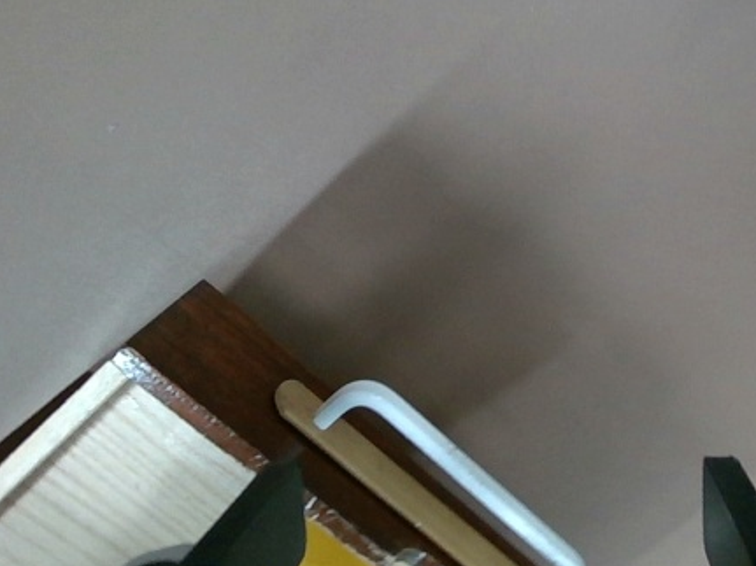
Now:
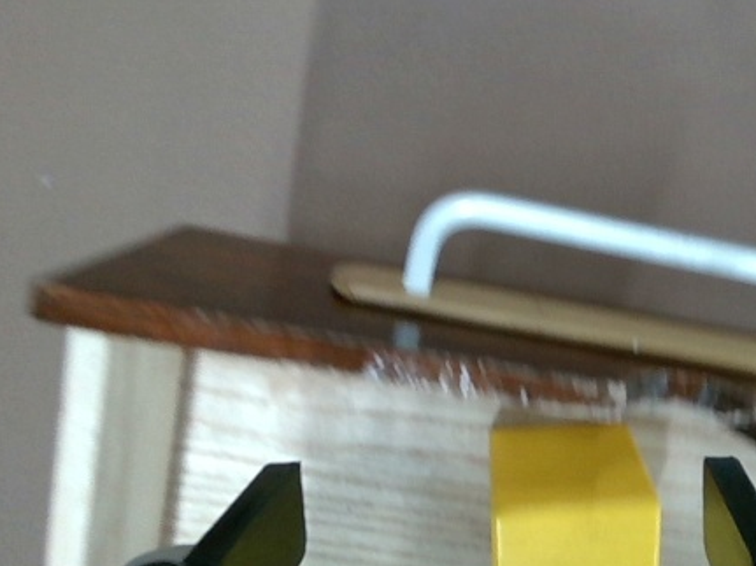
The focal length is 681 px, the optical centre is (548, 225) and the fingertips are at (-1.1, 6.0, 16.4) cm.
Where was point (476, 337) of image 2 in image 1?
[335, 480]
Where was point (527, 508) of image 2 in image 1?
out of view
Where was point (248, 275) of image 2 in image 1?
[230, 364]
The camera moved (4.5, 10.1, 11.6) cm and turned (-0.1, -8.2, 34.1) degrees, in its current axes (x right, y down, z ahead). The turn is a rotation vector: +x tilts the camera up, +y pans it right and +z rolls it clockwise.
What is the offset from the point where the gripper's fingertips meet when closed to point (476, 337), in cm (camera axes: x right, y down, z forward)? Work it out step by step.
In image 1: (335, 480)
Lens distortion: small
With the camera's turn undone = (335, 480) rotated by (0.1, 8.2, -34.1) degrees = (606, 521)
Parallax in y = 521 − 337 = 184 px
Pixels from centre = 521 − 225 = 296 px
Depth = (focal length × move down − pixels from centre × move ahead) / parallax = (681 × 10.1 − 296 × 11.6) / 184 = (6878.1 − 3433.6) / 184 = 3444.5 / 184 = 18.7 cm
Right of the camera = (x − centre x) × depth / focal length = (476 − 548) × 18.7 / 681 = -2.0 cm
Down from the camera = (y − centre y) × depth / focal length = (337 − 225) × 18.7 / 681 = 3.1 cm
From the fingertips = (right, down, depth) − fingertips = (-2.0, 3.1, 18.7) − (-1.1, 6.0, 16.4) = (-0.9, -2.9, 2.3) cm
Between the fingers? no
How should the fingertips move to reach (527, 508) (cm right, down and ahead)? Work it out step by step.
In image 1: out of view, so can't triangulate
Depth by eye ≈ 19.6 cm
Right of the camera = (x − centre x) × depth / focal length = (527 − 548) × 19.6 / 681 = -0.6 cm
Down from the camera = (y − centre y) × depth / focal length = (508 − 225) × 19.6 / 681 = 8.1 cm
From the fingertips = (right, down, depth) − fingertips = (-0.6, 8.1, 19.6) − (-1.1, 6.0, 16.4) = (0.5, 2.1, 3.2) cm
Between the fingers? no
